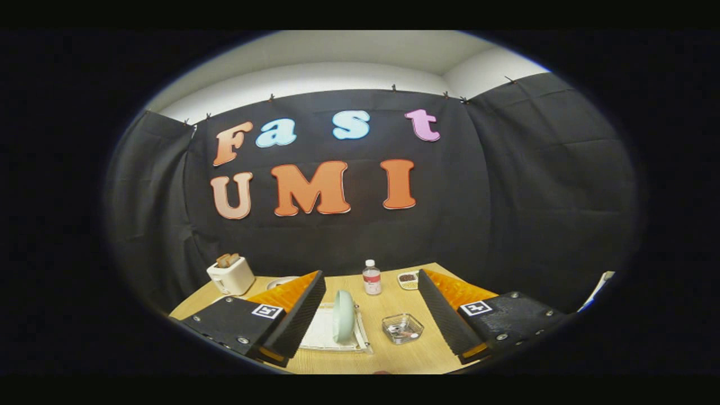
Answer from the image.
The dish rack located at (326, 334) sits 372 millimeters from the camera.
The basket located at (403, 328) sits 360 millimeters from the camera.
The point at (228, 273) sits 477 millimeters from the camera.
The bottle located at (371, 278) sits 567 millimeters from the camera.
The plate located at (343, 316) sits 299 millimeters from the camera.
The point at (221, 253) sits 716 millimeters from the camera.
